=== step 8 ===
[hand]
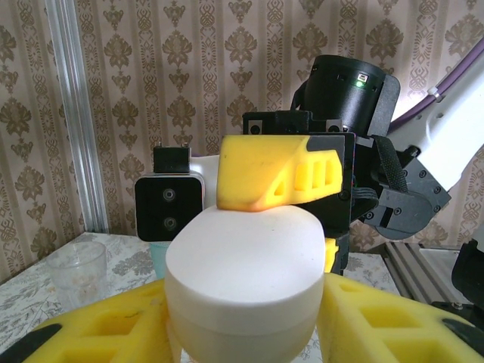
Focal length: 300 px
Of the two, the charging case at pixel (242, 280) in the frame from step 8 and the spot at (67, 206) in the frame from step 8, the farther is the spot at (67, 206) in the frame from step 8.
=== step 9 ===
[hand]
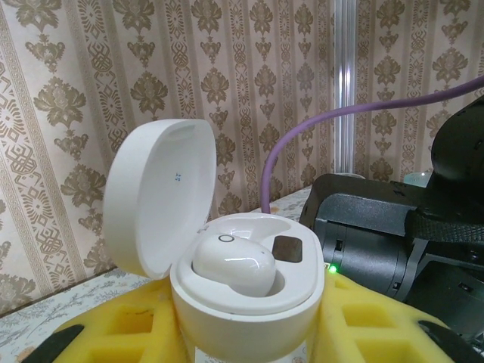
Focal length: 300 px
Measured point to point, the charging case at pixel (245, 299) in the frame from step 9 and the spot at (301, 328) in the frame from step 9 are 1.5 cm apart.
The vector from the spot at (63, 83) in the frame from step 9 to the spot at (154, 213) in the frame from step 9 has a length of 46.9 cm.
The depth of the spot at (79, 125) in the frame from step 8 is 70.3 cm.
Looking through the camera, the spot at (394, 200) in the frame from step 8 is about 22.5 cm away.
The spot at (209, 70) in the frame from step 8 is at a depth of 63.5 cm.
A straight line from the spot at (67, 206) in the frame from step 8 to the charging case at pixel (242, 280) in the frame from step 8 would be 77.2 cm long.
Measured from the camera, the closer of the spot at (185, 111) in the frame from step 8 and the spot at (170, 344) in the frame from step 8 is the spot at (170, 344) in the frame from step 8.
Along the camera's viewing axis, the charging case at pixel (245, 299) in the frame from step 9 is 6.1 cm out.
